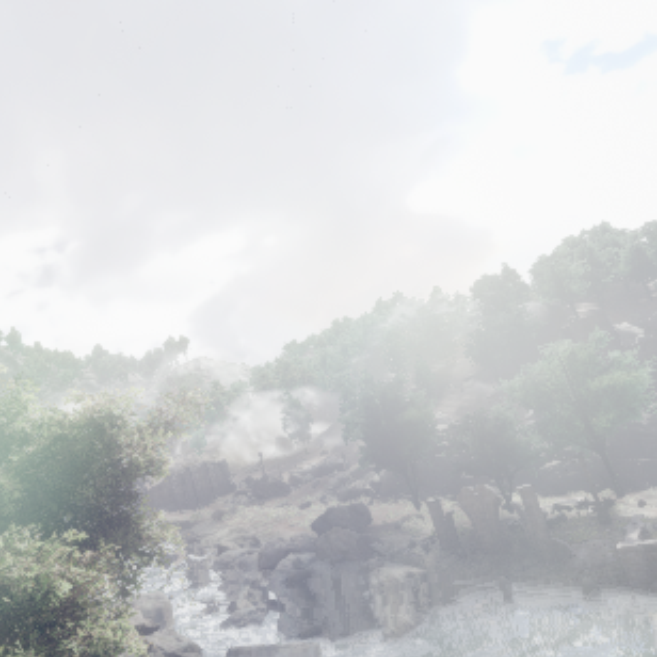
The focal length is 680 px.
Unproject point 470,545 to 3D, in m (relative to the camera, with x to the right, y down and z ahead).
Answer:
(9.63, 15.61, 53.46)

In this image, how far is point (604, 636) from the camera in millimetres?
40298

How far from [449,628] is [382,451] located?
81.3 feet

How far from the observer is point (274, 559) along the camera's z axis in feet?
203

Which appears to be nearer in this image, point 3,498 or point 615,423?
point 3,498

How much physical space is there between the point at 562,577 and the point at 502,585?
362cm

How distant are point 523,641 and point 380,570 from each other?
1257 centimetres

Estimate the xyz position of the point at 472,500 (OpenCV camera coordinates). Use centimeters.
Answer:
(954, 1200, 5176)

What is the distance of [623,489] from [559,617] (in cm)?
2485

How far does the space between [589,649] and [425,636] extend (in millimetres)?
10498

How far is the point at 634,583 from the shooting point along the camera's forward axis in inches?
1675

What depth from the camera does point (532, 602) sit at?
45150 mm

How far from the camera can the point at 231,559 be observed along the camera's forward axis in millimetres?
66392

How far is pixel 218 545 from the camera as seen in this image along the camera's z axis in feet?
250

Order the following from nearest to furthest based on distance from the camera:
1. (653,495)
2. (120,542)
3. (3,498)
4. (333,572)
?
(3,498), (120,542), (333,572), (653,495)

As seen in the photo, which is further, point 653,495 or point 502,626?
point 653,495

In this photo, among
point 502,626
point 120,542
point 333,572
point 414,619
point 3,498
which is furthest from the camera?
point 333,572

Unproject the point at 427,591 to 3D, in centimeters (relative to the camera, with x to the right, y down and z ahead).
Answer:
(626, 1823, 5097)

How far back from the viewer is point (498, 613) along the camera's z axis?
149 feet

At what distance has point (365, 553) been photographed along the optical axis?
57.9 m

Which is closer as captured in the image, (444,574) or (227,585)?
(444,574)

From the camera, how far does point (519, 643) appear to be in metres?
42.2

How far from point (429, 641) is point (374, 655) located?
3690 millimetres
